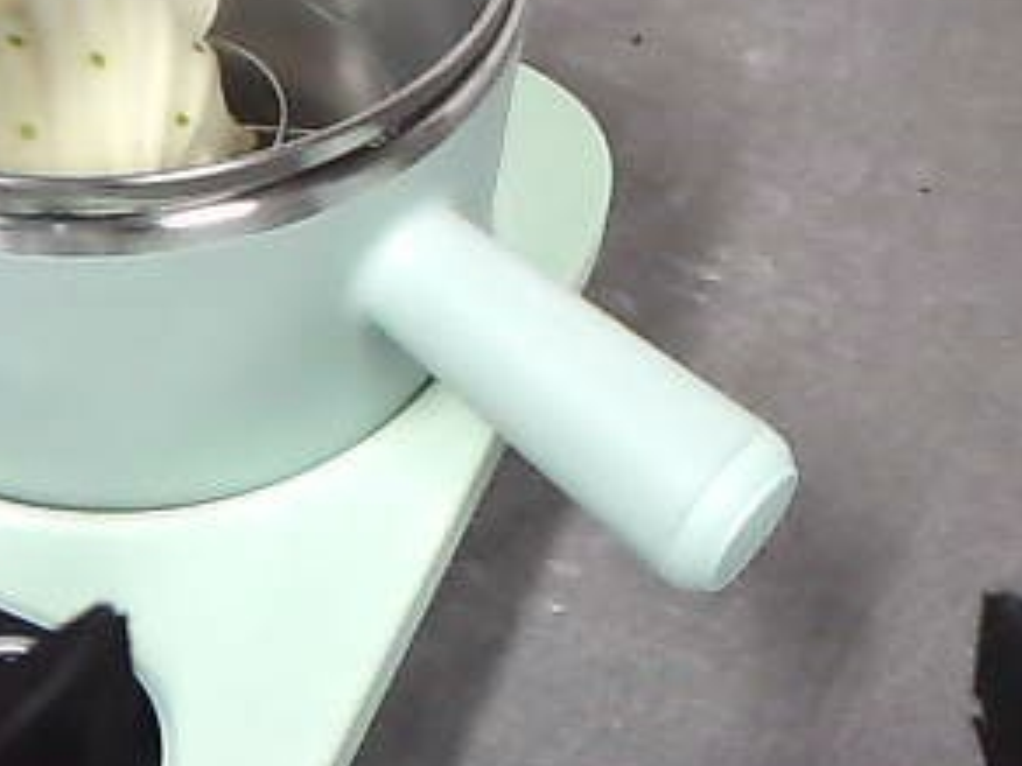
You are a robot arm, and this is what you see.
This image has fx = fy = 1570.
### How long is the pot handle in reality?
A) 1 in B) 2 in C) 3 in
C

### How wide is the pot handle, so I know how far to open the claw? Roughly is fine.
1 in

